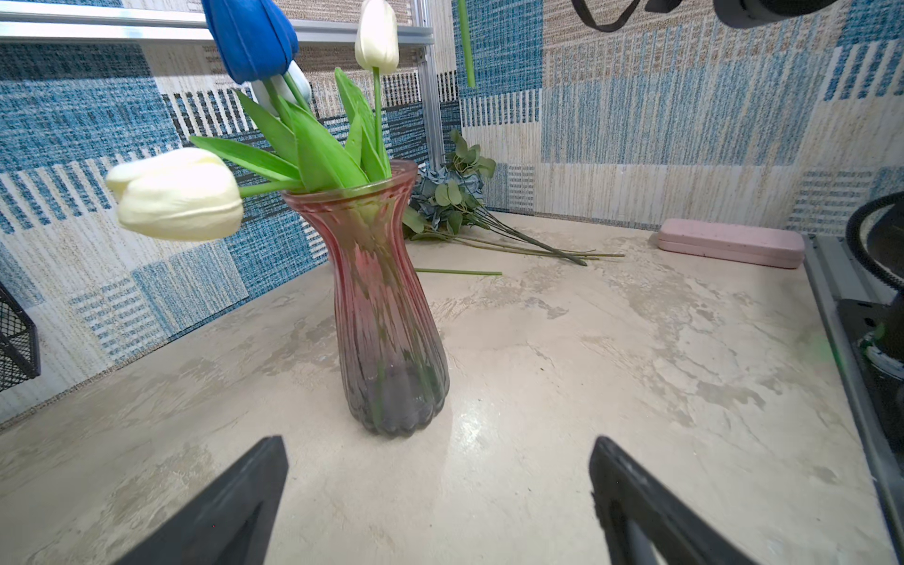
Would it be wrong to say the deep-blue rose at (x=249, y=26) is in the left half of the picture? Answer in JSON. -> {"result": "no"}
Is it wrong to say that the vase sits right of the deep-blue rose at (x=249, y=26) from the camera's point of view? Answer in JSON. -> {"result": "no"}
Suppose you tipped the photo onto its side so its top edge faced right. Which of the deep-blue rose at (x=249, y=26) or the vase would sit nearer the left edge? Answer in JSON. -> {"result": "the vase"}
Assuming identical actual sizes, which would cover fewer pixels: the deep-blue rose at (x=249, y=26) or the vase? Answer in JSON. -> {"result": "the vase"}
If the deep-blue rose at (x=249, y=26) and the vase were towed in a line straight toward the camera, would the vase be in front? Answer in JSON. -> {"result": "no"}
